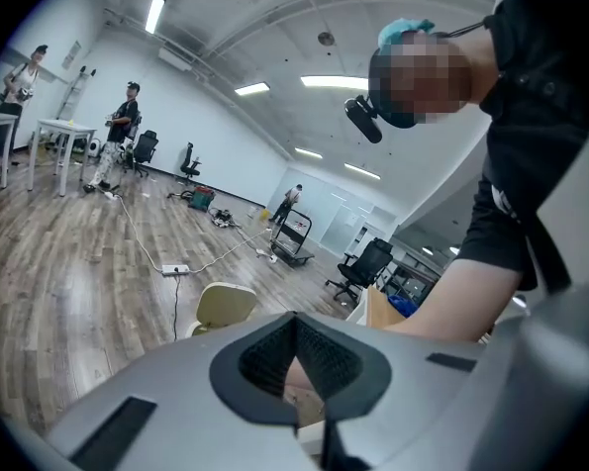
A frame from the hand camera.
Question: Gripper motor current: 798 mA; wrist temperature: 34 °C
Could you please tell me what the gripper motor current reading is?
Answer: It is 798 mA.

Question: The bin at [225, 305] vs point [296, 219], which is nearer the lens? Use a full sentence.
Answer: Between the bin at [225, 305] and point [296, 219], the one that comes first in depth is the bin at [225, 305].

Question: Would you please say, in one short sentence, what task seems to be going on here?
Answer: A person wearing a head-mounted device seems to be handling something close to the gripper, though the exact task is unclear.

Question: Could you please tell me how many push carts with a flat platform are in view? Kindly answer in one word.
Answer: One

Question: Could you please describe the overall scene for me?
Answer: This is a wide, fisheye view of a bright, white-walled room with a wood-look floor and ceiling lights. A person in dark clothing leans in close on the right, while other people stand farther back. Office chairs, white tables, cables and assorted equipment are spread around the room.

